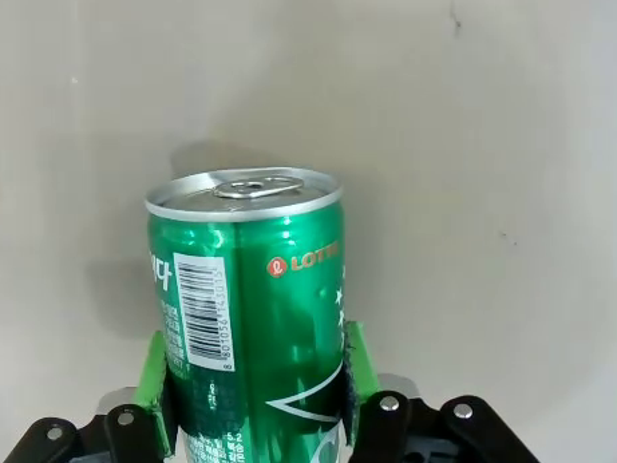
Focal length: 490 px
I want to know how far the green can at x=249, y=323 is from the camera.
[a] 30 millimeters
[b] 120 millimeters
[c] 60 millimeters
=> [b] 120 millimeters
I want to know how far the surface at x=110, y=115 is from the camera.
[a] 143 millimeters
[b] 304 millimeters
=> [a] 143 millimeters
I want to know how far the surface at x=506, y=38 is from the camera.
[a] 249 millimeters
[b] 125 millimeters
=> [b] 125 millimeters
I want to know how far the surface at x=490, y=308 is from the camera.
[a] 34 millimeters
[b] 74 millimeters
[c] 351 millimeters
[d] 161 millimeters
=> [d] 161 millimeters
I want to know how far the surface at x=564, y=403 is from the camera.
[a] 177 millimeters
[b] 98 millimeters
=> [a] 177 millimeters
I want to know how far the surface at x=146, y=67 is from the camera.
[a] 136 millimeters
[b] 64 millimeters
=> [a] 136 millimeters
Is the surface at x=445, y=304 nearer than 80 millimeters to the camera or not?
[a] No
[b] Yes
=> [a] No
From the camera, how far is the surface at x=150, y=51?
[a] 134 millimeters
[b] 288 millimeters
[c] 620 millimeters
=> [a] 134 millimeters
